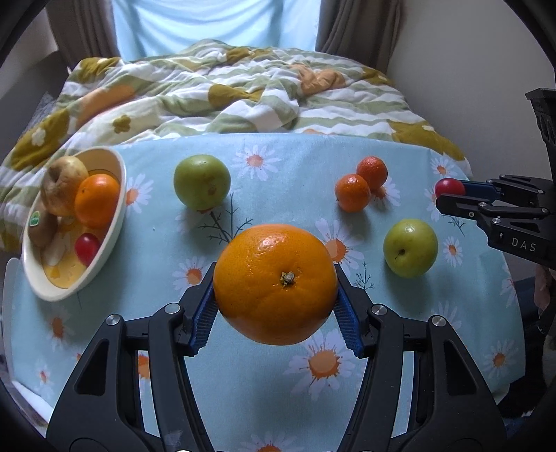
How much distance separates the camera from pixel (339, 295)? About 9.3cm
Report the depth value at the daisy tablecloth at (278, 389). About 13.6cm
nearer the camera? pixel (294, 47) or the cream bowl at (114, 222) The cream bowl at (114, 222)
Distance between pixel (339, 295) and the cream bowl at (114, 222) please About 18.5cm
Could you estimate how far pixel (116, 157) is from the camera? About 18.4cm
Distance of pixel (442, 266) from the lens? About 19.0cm
